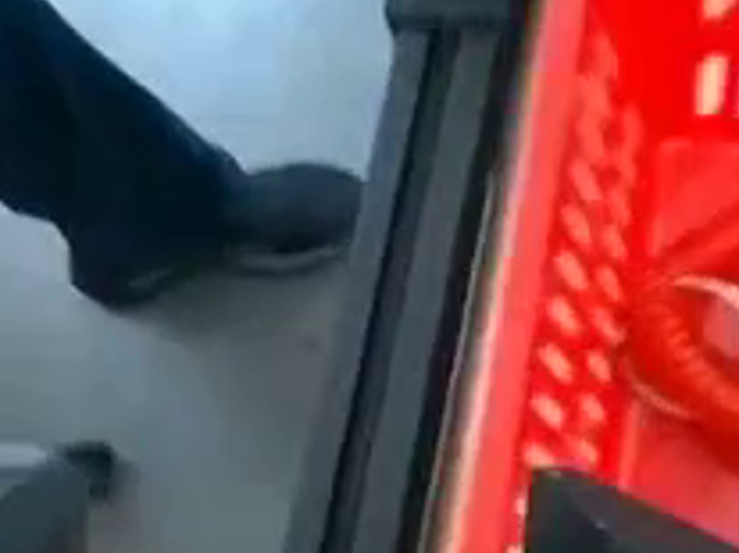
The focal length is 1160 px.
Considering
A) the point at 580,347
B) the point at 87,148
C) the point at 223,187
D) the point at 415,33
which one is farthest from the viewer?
the point at 223,187

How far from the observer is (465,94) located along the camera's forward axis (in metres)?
0.226

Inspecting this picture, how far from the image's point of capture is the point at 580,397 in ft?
0.595

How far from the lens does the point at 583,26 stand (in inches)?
6.71

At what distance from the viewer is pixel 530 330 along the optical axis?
15.7 cm

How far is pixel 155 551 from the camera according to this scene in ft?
3.428

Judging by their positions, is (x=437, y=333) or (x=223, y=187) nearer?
(x=437, y=333)

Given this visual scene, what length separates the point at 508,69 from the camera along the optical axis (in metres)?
0.231

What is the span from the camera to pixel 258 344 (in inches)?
42.93

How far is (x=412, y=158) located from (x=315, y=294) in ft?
2.857

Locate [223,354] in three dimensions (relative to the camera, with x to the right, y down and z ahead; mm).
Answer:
(-142, 75, 1096)

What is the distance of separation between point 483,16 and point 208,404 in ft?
2.911

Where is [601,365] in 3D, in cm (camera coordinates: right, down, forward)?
(3.6, 1.5, 19.2)

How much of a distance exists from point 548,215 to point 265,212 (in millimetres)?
916

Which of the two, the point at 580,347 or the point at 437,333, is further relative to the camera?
the point at 437,333

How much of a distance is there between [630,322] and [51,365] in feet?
3.304

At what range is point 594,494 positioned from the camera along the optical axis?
10.1 cm

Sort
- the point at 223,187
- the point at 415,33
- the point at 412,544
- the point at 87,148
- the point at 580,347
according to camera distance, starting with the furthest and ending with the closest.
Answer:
the point at 223,187 → the point at 87,148 → the point at 415,33 → the point at 412,544 → the point at 580,347

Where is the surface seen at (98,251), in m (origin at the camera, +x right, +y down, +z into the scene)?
(-0.235, -0.021, 0.979)

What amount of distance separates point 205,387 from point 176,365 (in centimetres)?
3.8

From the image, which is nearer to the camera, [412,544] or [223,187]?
[412,544]

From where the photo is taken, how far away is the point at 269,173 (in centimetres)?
110.8

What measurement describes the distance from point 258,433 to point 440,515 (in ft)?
2.858
